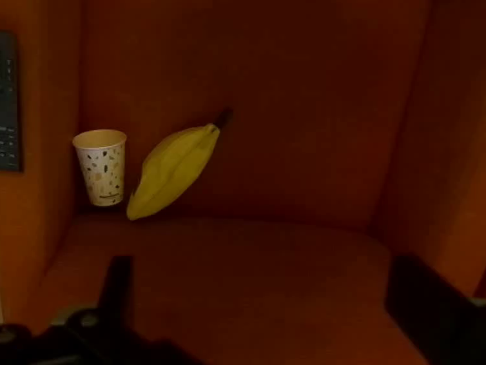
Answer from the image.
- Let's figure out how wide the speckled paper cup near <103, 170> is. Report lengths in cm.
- 7.1 cm.
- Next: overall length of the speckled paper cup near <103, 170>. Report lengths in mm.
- 130 mm.
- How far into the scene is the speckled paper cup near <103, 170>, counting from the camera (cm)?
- 77.1 cm.
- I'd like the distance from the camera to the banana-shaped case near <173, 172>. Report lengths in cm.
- 77.1 cm.
